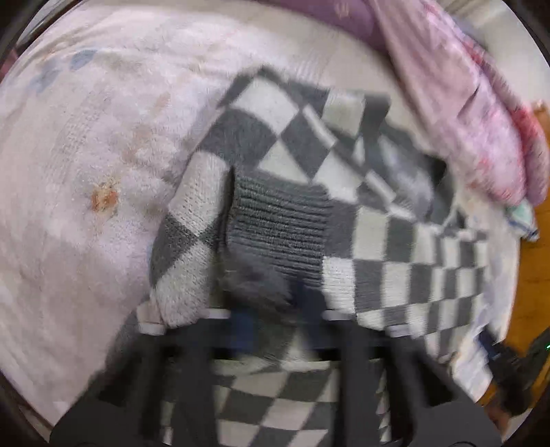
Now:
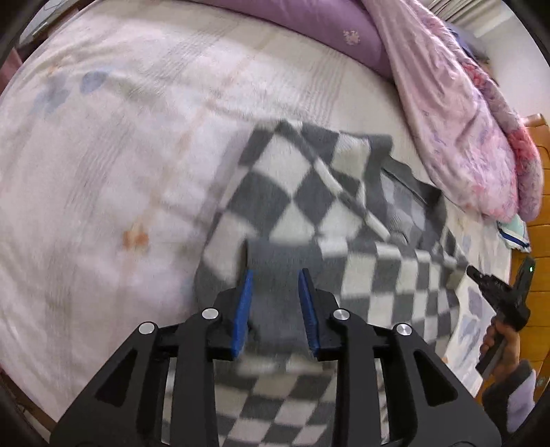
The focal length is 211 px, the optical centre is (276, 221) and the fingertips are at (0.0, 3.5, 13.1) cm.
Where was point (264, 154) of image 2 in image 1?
[244, 94]
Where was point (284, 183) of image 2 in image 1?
[268, 120]
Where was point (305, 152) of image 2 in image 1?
[292, 95]
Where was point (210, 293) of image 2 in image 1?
[175, 242]
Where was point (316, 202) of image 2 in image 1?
[309, 148]
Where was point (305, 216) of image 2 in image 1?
[295, 161]
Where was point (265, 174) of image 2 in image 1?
[245, 110]
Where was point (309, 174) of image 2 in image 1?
[298, 118]
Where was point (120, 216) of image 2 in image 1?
[92, 177]
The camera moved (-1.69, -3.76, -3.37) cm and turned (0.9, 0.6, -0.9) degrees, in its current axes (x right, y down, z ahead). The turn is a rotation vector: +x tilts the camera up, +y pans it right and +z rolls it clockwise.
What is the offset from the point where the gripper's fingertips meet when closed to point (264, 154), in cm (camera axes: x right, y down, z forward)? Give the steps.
Same point in image 1: (244, 94)
Lens distortion: too large to triangulate
Depth by eye ≈ 19.1 cm
Right of the camera = (x − centre x) × depth ÷ focal length = (264 − 276) × 19.1 ÷ 211 = -1.1 cm
Down from the camera = (y − centre y) × depth ÷ focal length = (154 − 221) × 19.1 ÷ 211 = -6.1 cm
From the fingertips = (right, down, depth) − fingertips = (-1.1, -6.1, 19.1) − (0.0, 3.5, 13.1) = (-1.1, -9.6, 6.0) cm
Between the fingers? no
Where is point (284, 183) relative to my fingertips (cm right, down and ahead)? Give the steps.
Same point in image 1: (268, 120)
Lens distortion: too large to triangulate
Depth by eye ≈ 19.6 cm
Right of the camera = (x − centre x) × depth ÷ focal length = (284 − 276) × 19.6 ÷ 211 = 0.7 cm
Down from the camera = (y − centre y) × depth ÷ focal length = (183 − 221) × 19.6 ÷ 211 = -3.5 cm
From the fingertips = (right, down, depth) − fingertips = (0.7, -3.5, 19.6) − (0.0, 3.5, 13.1) = (0.7, -7.0, 6.5) cm
Between the fingers? no
